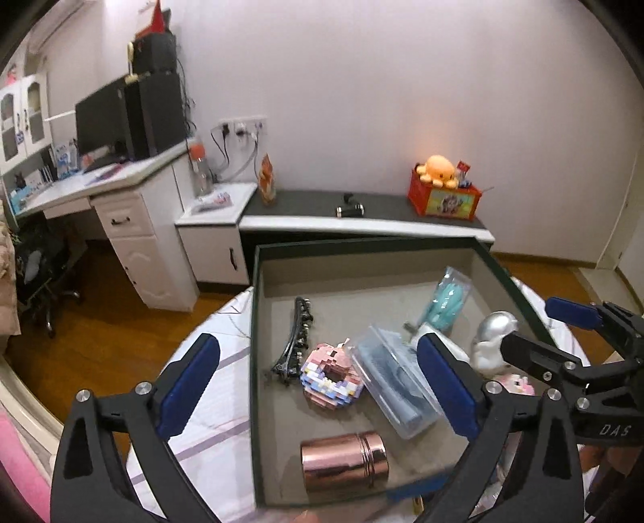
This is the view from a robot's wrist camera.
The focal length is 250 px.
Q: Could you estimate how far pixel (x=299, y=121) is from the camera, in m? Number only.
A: 1.022
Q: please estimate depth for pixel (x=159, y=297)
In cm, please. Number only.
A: 105.0
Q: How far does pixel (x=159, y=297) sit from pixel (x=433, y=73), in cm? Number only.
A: 172.2
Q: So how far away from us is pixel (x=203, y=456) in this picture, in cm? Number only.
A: 13.8
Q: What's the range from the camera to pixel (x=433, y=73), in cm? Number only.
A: 80.8
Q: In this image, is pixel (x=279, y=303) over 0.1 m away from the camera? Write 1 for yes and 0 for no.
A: 1
